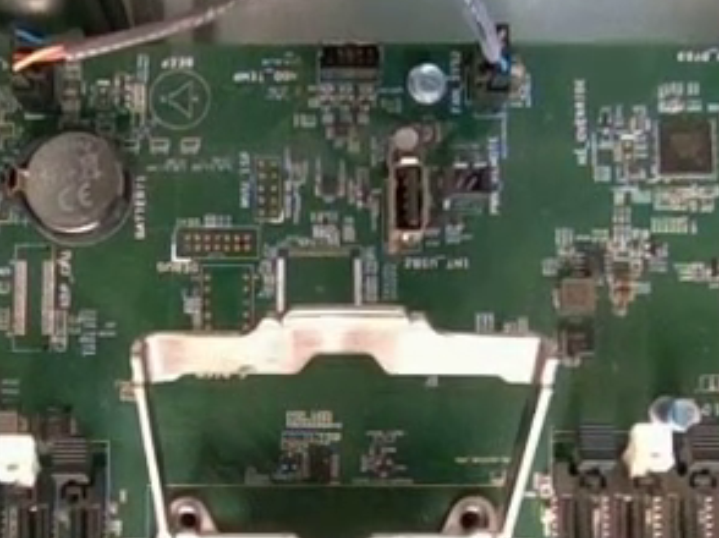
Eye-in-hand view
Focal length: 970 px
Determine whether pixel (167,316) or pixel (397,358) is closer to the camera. Pixel (397,358) sits closer.
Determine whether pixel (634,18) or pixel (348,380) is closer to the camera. Pixel (348,380) sits closer.
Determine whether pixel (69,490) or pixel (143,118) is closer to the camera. Pixel (69,490) sits closer.
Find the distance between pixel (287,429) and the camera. Approximately 188 millimetres.
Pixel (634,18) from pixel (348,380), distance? Close to 104 millimetres.
